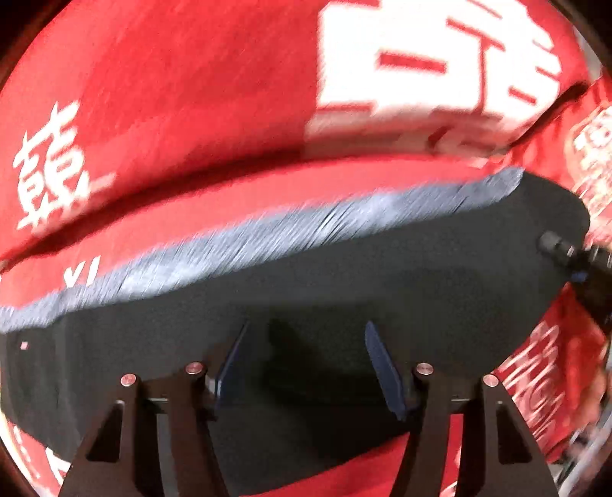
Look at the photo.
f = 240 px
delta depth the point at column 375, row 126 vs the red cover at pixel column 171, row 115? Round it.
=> 0.05 m
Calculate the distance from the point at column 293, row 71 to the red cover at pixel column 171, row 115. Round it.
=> 0.08 m
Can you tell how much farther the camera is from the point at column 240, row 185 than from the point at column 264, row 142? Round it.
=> 0.03 m
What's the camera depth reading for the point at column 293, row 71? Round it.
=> 0.11 m
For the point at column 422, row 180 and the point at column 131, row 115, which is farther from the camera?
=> the point at column 422, row 180
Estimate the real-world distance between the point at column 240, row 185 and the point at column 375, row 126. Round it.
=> 0.12 m
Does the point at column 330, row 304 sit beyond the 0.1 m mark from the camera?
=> yes
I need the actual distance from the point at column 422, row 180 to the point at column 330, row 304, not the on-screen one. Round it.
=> 0.16 m
